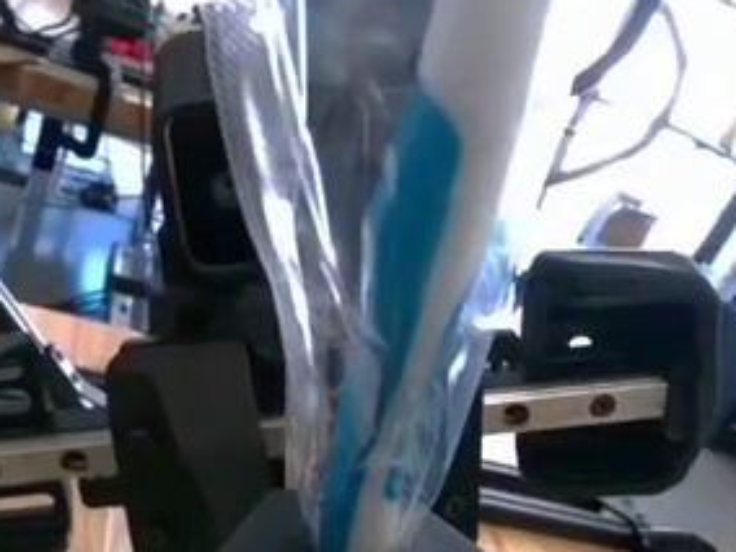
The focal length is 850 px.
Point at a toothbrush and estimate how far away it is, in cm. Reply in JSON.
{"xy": [428, 229], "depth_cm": 8.3}
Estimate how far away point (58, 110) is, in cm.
143.6
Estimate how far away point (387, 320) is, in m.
0.087
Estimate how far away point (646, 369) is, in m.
0.194
